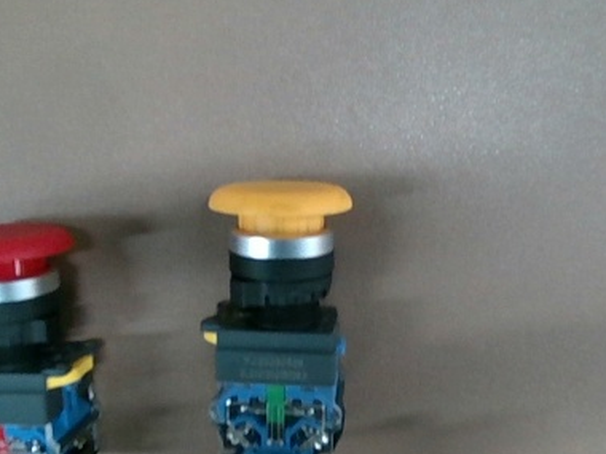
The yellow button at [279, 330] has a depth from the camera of 16.9 centimetres.
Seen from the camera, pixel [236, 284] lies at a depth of 17.3 centimetres.
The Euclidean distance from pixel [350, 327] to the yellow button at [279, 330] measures 3.4 centimetres.
